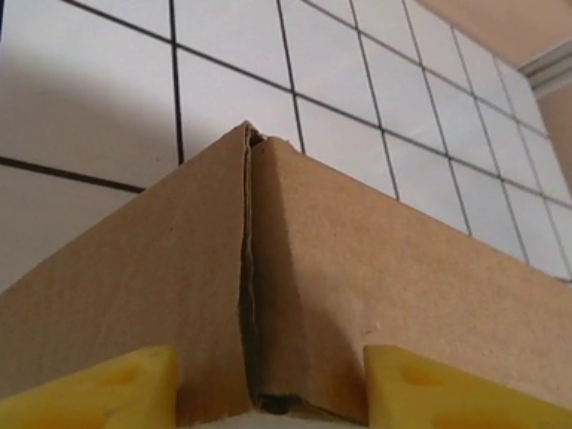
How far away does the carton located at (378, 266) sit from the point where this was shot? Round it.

approximately 5 in

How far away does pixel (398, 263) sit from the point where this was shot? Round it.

approximately 5 in

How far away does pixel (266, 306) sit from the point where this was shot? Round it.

approximately 4 in

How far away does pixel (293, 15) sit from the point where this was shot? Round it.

approximately 17 in

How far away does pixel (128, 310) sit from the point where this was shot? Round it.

approximately 5 in

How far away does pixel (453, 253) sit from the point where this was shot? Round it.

approximately 5 in

